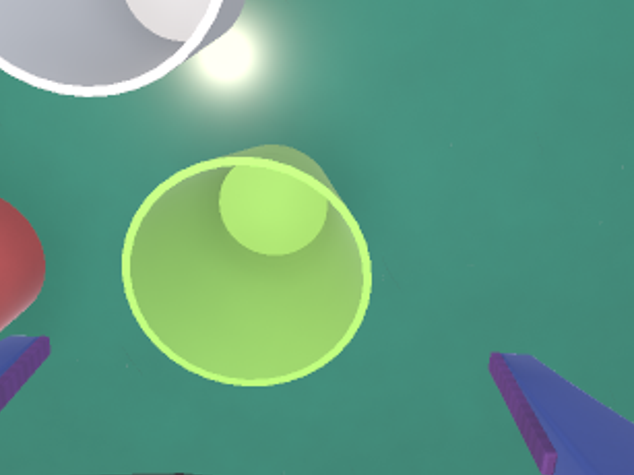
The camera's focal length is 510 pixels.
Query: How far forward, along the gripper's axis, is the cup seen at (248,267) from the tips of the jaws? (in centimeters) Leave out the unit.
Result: 14
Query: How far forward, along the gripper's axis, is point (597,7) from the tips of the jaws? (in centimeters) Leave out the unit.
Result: 16
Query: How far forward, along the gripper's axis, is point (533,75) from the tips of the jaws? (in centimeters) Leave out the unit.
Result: 16
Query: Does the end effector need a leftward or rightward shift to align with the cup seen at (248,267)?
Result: left
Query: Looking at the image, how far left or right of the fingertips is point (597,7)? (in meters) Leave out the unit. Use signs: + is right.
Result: 0.14
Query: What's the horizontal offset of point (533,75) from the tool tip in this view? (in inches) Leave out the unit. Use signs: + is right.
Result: 5
